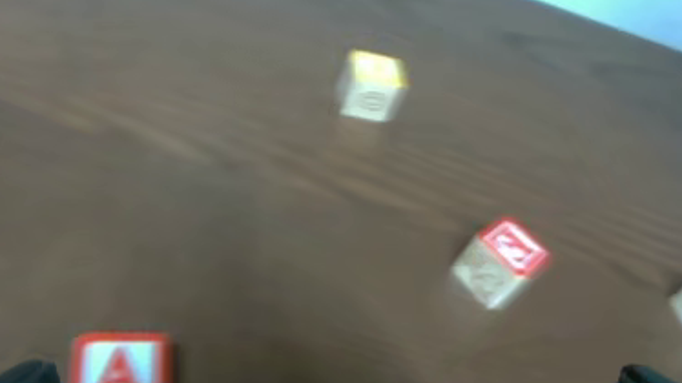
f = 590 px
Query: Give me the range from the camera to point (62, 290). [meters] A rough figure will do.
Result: 0.24 m
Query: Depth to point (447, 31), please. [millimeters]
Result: 498 mm
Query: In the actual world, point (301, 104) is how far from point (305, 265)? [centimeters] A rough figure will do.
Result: 12 cm
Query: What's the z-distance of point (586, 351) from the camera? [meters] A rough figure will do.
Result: 0.31 m
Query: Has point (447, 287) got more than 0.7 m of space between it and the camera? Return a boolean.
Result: False
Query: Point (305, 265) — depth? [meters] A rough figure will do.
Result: 0.29 m
